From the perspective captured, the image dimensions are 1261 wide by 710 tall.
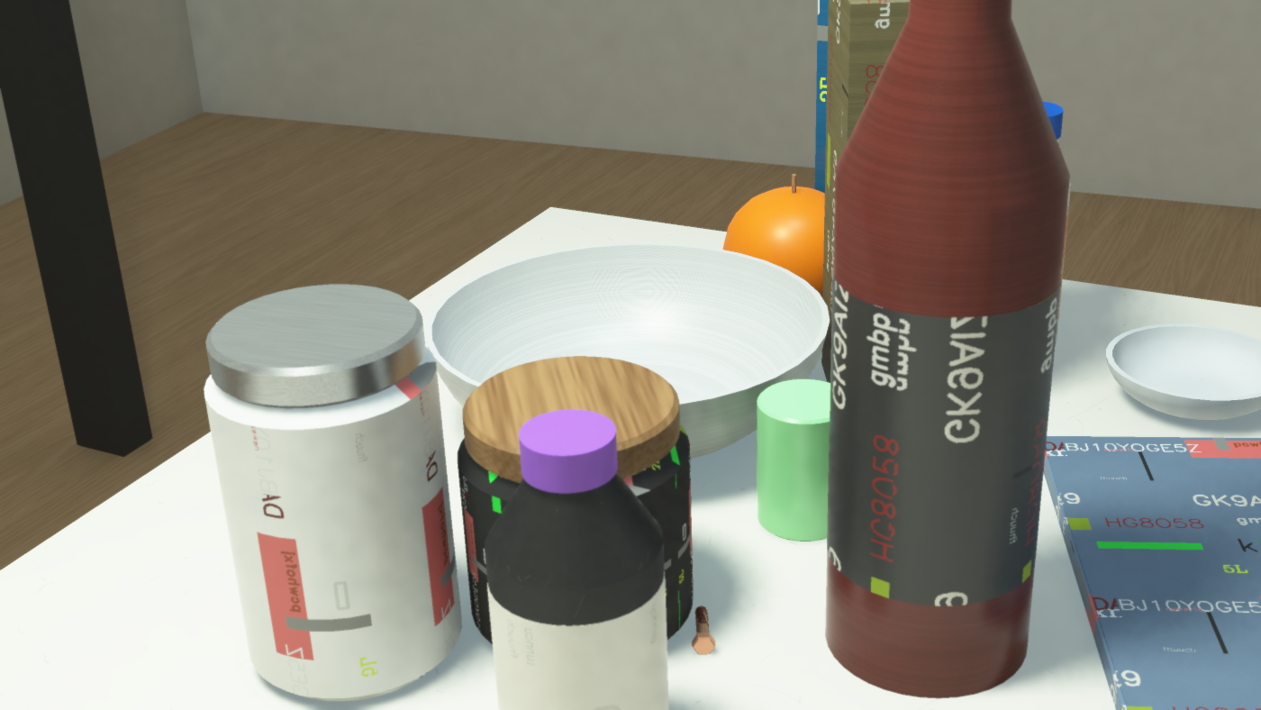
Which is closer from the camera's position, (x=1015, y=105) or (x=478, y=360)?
(x=1015, y=105)

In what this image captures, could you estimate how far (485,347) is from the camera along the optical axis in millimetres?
775

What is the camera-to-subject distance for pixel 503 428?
0.555 m

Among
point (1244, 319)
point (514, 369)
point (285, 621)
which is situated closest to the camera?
point (285, 621)

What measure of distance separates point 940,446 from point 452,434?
1.000 feet

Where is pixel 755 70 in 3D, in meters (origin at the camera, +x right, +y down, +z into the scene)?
(0.297, -0.678, 3.691)

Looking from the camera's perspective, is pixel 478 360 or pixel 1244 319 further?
pixel 1244 319

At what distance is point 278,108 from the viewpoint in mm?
4262

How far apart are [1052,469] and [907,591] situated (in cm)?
17.1

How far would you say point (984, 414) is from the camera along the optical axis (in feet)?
1.667

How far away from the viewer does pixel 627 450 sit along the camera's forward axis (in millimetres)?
543

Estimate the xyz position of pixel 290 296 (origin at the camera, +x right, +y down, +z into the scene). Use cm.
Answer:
(-12.4, -2.1, 56.3)

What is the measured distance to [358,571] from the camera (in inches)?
21.21

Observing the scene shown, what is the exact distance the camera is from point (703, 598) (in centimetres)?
61.9

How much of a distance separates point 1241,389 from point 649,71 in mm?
3133

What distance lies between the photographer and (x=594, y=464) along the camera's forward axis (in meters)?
0.469

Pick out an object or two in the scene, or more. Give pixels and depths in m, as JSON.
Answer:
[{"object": "jar", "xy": [335, 488], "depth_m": 0.523}, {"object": "bolt", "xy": [703, 633], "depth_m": 0.584}]

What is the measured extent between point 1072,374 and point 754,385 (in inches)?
8.36
